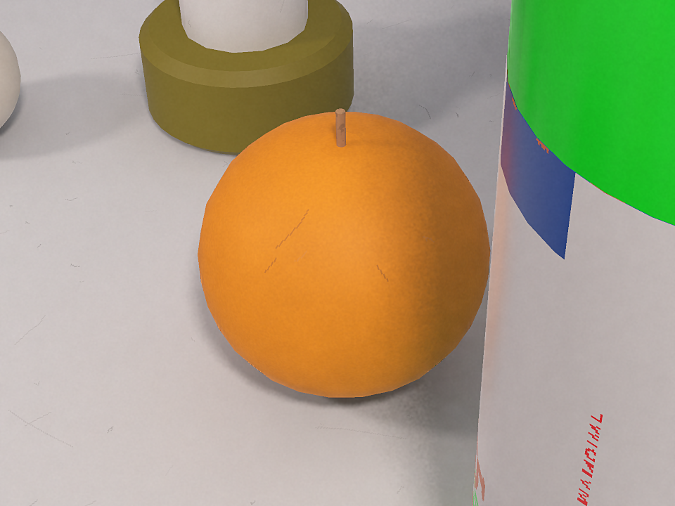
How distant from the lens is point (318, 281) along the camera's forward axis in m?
0.30

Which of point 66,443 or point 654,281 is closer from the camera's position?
point 654,281

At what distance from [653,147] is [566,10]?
2.1cm

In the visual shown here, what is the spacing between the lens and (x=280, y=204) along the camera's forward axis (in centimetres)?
30.6

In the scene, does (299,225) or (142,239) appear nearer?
(299,225)

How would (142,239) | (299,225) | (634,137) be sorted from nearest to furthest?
(634,137) < (299,225) < (142,239)

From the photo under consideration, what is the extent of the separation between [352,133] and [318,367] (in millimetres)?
61

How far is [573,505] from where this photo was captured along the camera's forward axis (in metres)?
0.20

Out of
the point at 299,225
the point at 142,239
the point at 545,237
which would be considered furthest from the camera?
the point at 142,239

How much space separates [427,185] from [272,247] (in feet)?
0.14

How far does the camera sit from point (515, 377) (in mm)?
206

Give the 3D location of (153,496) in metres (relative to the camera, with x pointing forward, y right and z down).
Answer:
(0.323, -0.048, 0.064)

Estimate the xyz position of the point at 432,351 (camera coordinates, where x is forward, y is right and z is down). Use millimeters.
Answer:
(318, 25, 25)

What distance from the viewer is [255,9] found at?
416 millimetres

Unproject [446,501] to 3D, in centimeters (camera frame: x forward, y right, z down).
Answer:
(31.9, 2.8, 6.5)

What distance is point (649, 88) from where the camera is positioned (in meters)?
0.15

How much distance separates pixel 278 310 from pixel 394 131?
0.06 m

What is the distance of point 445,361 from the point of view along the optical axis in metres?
0.36

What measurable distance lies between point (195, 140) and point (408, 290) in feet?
0.51

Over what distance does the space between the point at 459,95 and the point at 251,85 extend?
90mm

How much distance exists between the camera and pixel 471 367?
35.6cm

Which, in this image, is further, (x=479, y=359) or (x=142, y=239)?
(x=142, y=239)

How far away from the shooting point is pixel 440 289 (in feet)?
1.01
